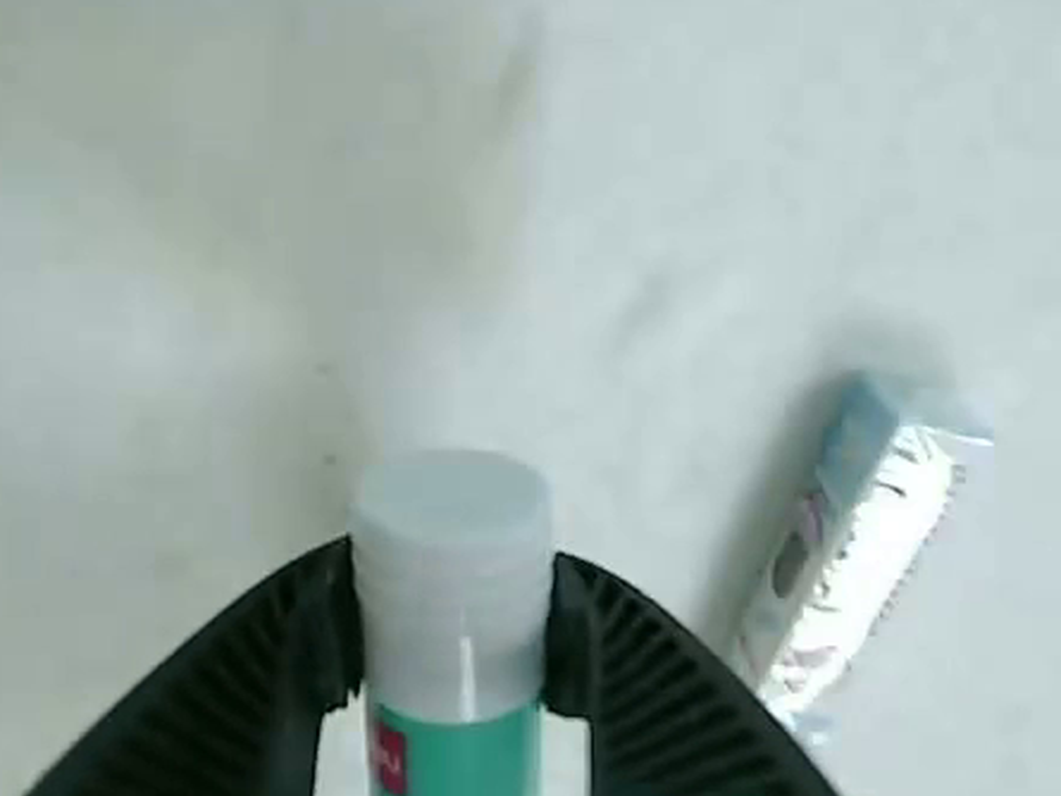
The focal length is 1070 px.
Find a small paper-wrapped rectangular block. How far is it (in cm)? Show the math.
Pixel: (854, 556)
Endpoints: (793, 514), (903, 581)
Span in the image = √((903 − 793)² + (581 − 514)²) = 129 px
True span ≈ 1.9 cm
Distance = focal length × true span / span in the image = 1070 × 1.9 / 129 = 15.8 cm
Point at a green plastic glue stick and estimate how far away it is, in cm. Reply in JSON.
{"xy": [456, 749], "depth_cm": 12.4}
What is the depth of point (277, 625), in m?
0.12
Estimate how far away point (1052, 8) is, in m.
0.14
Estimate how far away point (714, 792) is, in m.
0.09
